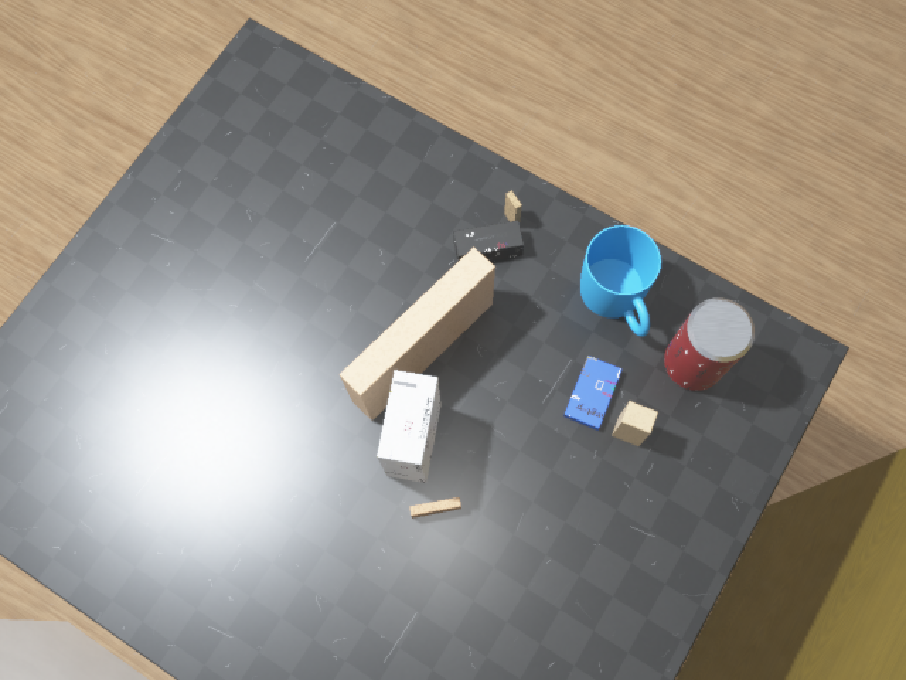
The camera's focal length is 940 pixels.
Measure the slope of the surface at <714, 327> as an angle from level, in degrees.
0°
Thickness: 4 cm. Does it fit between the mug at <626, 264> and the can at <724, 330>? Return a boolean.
False
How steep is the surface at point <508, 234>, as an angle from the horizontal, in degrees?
0°
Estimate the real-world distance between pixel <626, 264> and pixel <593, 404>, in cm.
17 cm
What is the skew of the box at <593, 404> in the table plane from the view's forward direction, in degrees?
26°
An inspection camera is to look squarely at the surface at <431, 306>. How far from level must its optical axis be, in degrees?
90°
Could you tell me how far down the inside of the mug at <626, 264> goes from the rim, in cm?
8 cm
